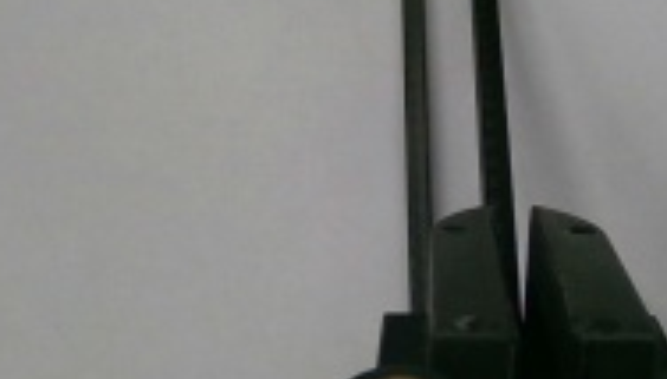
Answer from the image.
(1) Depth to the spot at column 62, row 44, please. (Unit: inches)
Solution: 8.3 inches
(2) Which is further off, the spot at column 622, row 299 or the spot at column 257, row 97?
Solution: the spot at column 257, row 97
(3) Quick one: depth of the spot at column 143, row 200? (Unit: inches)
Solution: 7.1 inches
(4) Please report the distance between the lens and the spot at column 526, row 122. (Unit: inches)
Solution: 6.7 inches
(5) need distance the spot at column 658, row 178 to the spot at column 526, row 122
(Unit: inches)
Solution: 1.2 inches
